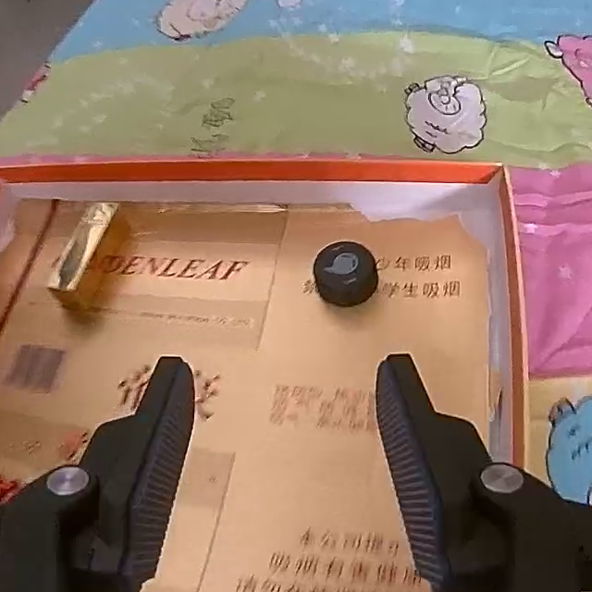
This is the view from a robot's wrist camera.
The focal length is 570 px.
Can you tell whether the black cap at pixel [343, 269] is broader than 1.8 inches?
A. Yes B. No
B.

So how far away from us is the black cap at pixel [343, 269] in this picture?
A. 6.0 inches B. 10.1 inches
B.

